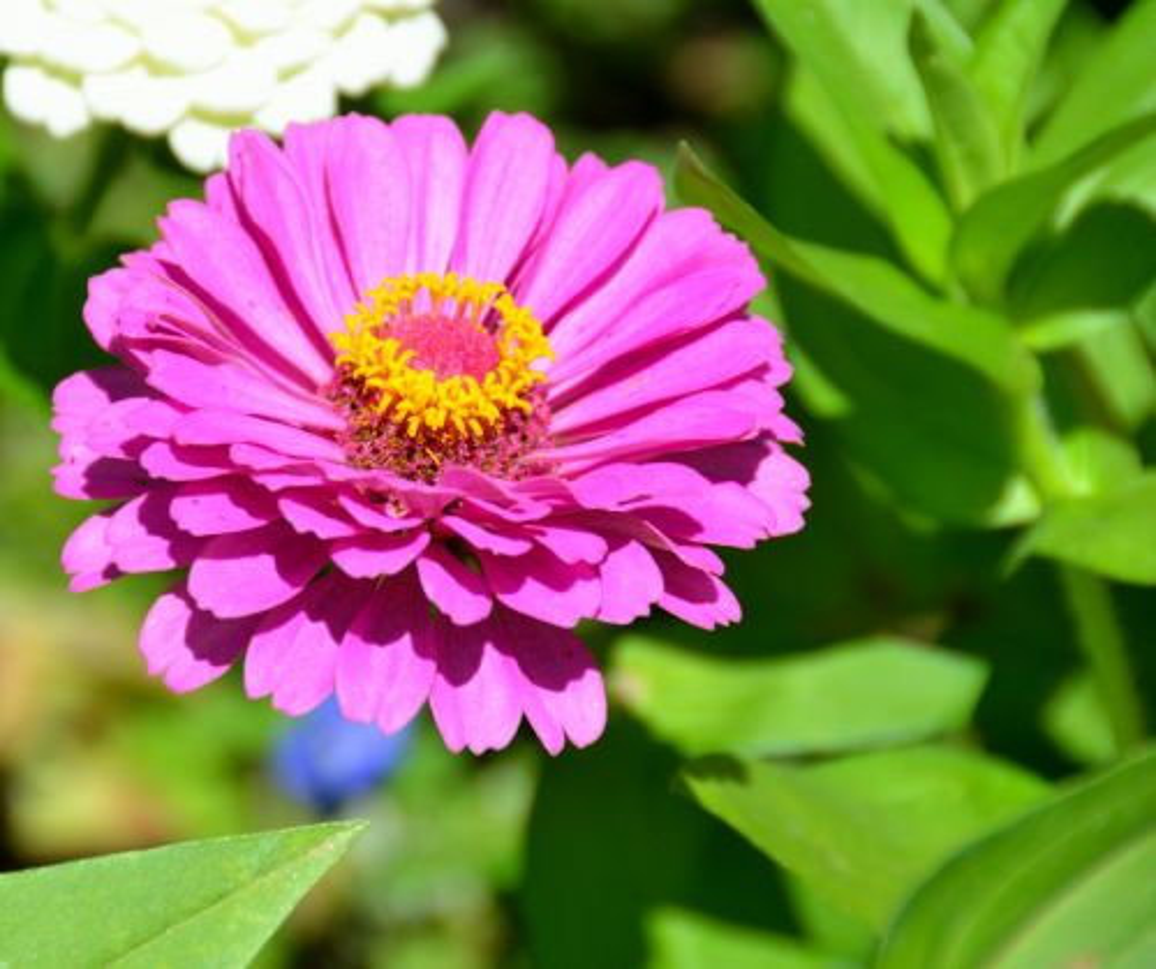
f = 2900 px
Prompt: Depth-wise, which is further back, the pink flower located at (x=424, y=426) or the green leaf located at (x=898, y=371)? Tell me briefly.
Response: It's the green leaf.

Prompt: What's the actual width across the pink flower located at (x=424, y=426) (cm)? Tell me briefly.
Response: About 7.4 cm, judging by the image.

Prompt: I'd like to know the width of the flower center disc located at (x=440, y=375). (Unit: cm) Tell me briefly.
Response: Maybe 2.2 cm.

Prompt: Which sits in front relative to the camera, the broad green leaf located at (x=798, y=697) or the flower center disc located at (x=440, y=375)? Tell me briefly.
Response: The flower center disc is in front.

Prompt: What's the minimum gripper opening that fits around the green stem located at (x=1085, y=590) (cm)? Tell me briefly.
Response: The green stem located at (x=1085, y=590): about 0.5 cm.

